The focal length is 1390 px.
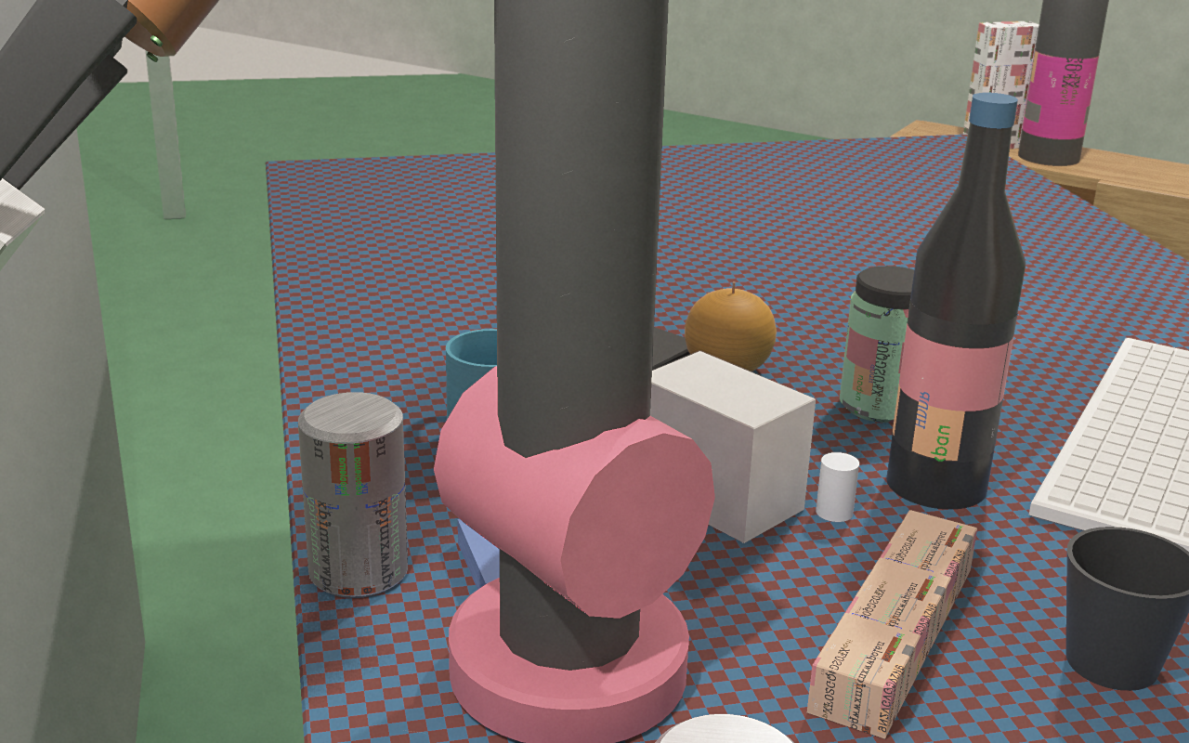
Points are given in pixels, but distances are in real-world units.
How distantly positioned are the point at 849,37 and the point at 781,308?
10.941ft

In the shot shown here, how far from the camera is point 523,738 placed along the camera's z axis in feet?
2.568

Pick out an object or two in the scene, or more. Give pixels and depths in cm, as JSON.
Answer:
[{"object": "can", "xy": [354, 493], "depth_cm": 87.5}, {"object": "cup", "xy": [1118, 619], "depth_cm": 82.0}]

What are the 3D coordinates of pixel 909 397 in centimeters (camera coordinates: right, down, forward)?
(23.1, 1.9, 102.2)

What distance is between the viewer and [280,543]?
2.308 metres

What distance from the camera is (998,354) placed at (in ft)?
3.248

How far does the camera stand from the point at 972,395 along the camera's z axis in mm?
997

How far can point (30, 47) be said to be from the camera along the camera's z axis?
1.559 feet

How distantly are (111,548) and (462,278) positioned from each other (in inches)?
26.00

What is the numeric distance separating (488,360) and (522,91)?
1.554ft

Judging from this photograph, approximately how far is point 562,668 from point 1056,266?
93.5 centimetres

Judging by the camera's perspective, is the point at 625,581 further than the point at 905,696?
No

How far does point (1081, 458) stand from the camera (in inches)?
42.55

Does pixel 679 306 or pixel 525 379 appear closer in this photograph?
pixel 525 379

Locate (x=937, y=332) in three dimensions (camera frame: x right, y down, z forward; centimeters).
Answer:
(24.3, -2.7, 98.6)

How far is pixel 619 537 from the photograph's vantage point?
740 millimetres

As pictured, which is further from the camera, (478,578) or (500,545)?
(478,578)

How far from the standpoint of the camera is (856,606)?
0.858 meters
